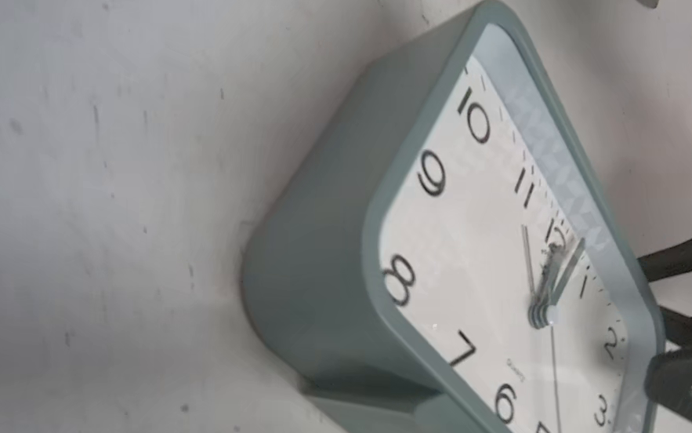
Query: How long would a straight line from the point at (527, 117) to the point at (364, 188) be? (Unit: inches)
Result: 3.2 inches
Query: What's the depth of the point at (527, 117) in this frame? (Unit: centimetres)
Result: 16.2 centimetres
